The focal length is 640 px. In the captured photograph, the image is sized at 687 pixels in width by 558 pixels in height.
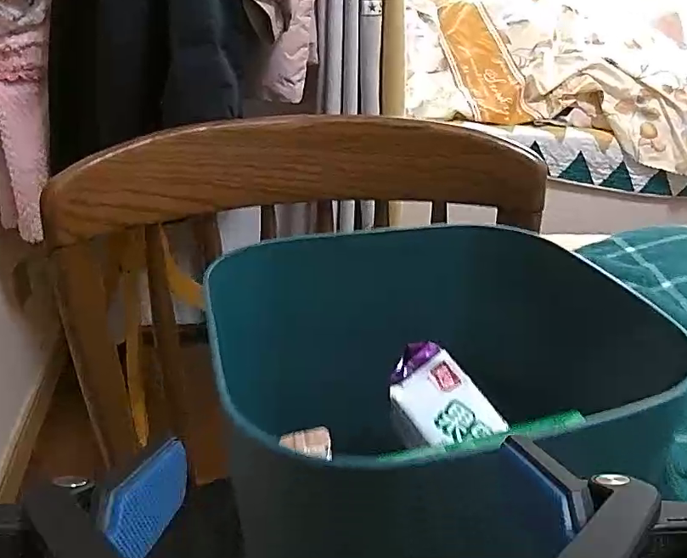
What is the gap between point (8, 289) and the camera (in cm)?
119.3

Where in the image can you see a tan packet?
[307,442]

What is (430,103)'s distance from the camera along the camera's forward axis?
1608 millimetres

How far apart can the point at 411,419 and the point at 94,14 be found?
804 mm

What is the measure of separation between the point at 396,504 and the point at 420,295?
0.743ft

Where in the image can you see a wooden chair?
(298, 161)

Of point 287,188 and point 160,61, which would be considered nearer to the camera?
point 287,188

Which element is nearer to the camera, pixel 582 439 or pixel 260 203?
pixel 582 439

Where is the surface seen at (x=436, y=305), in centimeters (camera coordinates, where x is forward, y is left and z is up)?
(42.8, -6.3, -1.8)

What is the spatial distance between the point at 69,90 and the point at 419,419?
2.774 ft

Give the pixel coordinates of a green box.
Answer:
(528, 428)

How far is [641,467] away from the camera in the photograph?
236 mm

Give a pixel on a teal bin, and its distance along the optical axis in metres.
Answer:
(434, 534), 0.217 metres

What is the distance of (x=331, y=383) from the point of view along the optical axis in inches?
16.63

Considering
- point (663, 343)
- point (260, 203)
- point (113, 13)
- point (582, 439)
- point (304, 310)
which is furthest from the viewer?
point (113, 13)

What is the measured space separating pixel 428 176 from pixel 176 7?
480 millimetres

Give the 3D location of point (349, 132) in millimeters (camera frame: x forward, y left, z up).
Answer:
(548, -5, 129)

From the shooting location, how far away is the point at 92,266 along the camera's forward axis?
500 mm

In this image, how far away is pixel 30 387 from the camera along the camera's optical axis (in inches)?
50.93

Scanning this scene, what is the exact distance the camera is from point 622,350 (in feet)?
1.070

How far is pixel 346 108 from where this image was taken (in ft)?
4.353
